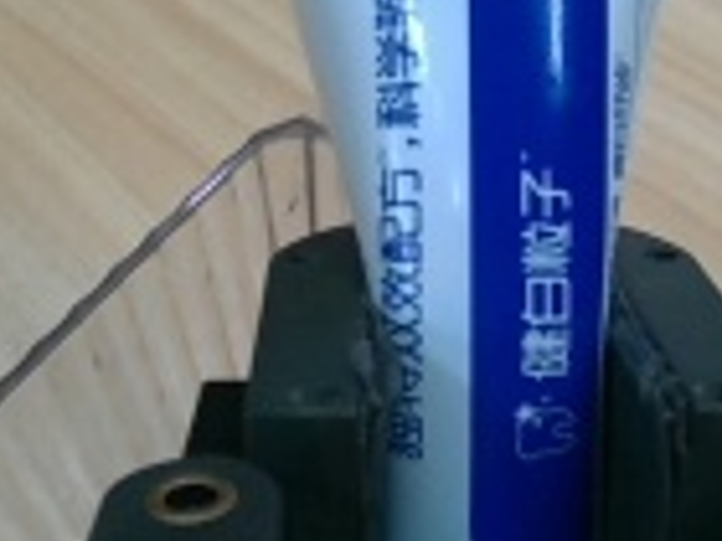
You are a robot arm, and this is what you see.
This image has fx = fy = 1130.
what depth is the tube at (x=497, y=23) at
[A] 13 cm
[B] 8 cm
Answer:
B
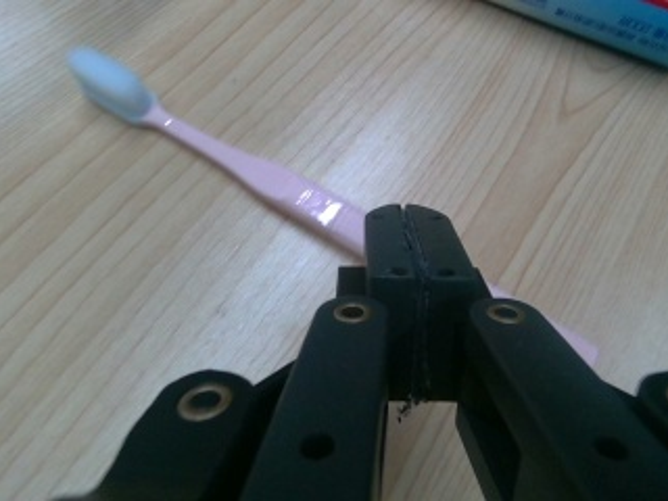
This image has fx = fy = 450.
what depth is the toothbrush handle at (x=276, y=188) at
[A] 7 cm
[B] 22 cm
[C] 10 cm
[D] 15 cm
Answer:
D
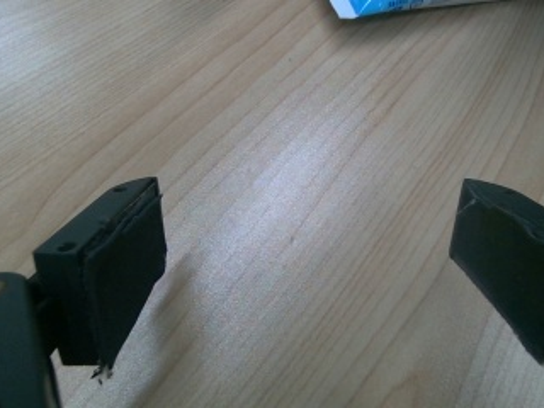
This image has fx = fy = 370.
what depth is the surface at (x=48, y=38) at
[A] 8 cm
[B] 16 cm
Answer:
B
